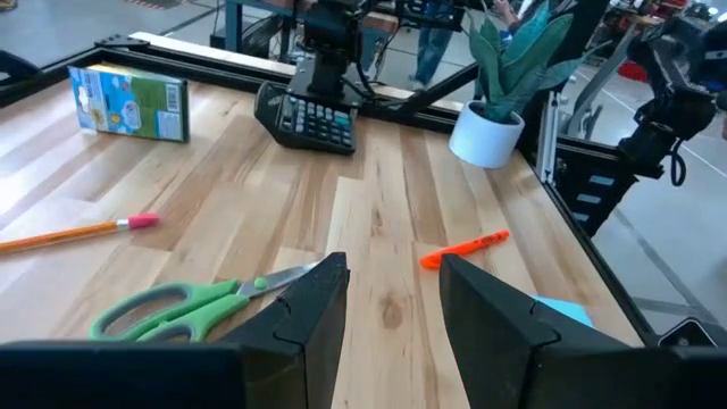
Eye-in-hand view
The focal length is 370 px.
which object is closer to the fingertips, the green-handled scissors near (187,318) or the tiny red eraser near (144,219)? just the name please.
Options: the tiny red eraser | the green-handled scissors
the green-handled scissors
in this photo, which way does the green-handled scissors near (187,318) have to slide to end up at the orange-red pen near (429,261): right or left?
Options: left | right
right
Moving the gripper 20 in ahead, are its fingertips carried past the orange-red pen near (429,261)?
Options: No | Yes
Yes
